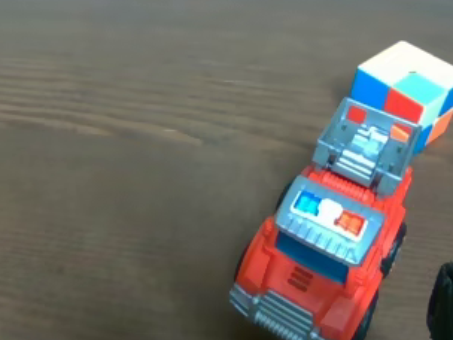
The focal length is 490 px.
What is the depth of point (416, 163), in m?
0.313
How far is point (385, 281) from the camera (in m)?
0.253
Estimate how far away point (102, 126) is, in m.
0.342
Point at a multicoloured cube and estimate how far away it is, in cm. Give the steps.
Location: (407, 82)
Opposite edges: (357, 70), (451, 116)
Span in the image = sqrt((451 - 357)^2 + (116 - 70)^2) = 105 px
Actual span ≈ 6.8 cm
Distance = focal length * actual span / span in the image = 490 * 6.8 / 105 = 31.7 cm
